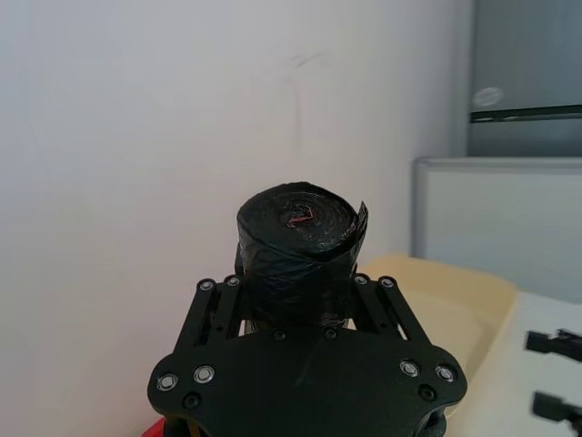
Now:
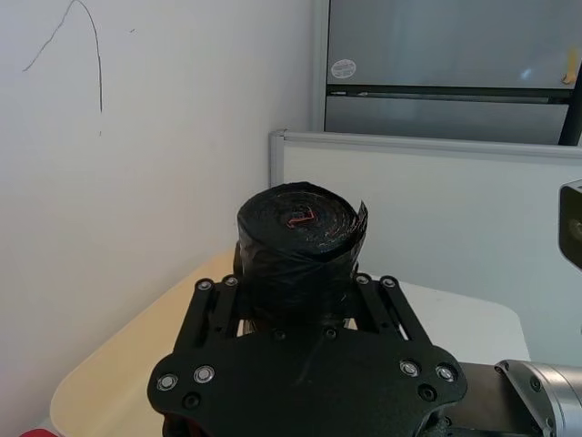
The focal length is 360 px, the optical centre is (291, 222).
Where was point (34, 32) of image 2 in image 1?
[266, 104]
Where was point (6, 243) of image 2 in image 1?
hidden
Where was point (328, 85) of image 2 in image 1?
[472, 112]
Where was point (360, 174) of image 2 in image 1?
[505, 195]
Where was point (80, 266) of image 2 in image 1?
hidden
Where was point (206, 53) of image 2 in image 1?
[365, 100]
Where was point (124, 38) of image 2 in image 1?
[312, 99]
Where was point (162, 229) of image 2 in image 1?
hidden
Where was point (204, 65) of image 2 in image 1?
[363, 109]
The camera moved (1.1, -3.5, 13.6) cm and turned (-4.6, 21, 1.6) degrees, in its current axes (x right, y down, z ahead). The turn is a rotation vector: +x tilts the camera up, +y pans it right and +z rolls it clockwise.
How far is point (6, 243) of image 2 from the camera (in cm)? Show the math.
In image 1: hidden, so can't triangulate
Depth ≈ 33.1 cm
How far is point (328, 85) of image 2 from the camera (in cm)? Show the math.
In image 1: (472, 112)
Lens distortion: small
With the camera's turn undone = (472, 112) rotated by (4.6, -21, -1.6) degrees = (326, 90)
Shift in y = 90 - 85 = 5 px, too small to triangulate
Depth ≈ 105.2 cm
